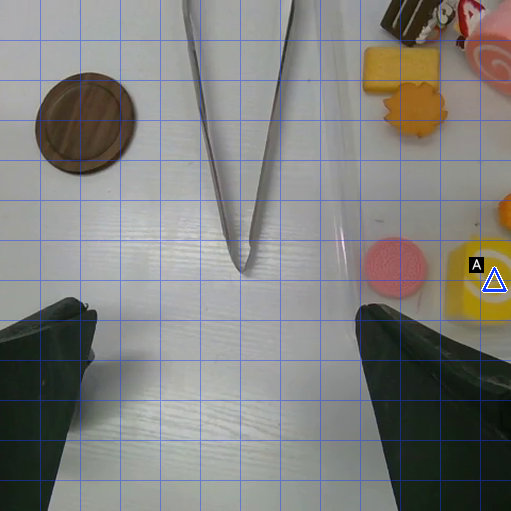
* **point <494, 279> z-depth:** 296 mm.
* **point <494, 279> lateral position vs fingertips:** Right by 174 mm.
